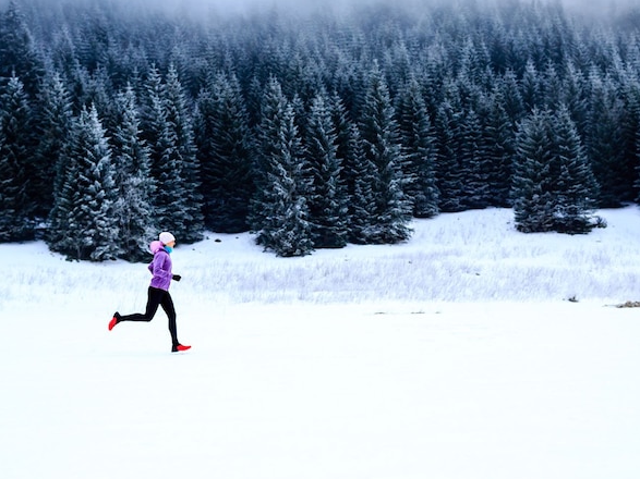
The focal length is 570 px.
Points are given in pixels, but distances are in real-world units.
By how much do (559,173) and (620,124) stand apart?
53.1ft

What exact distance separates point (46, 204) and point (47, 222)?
3.41 m

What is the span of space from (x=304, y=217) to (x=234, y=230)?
31.0 ft

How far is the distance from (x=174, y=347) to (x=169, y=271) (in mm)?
1378

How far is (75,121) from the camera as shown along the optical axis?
42029mm

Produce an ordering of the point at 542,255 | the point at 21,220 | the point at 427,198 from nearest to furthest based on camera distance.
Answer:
the point at 542,255
the point at 21,220
the point at 427,198

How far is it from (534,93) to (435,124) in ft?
77.7

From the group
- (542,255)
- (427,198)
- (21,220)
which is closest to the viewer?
(542,255)

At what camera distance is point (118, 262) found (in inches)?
1546

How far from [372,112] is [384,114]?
54.4 inches

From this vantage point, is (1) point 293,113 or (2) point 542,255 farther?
(1) point 293,113

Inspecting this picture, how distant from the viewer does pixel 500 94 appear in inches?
2493

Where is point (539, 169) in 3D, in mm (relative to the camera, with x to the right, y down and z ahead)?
(18968, -6091, 49121)

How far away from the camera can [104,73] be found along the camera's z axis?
73.0 metres

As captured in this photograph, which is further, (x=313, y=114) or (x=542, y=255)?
(x=313, y=114)

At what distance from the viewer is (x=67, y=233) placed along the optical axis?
129 ft

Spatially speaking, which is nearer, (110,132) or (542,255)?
(542,255)

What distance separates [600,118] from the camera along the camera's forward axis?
60487 millimetres

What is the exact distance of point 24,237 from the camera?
44464 mm

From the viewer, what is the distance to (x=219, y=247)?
46053 millimetres

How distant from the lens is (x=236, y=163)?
50.7 meters

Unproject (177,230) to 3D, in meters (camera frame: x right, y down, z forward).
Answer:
(-11.52, -0.75, 45.91)

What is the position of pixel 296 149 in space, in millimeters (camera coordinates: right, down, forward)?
(-1933, -7265, 45814)
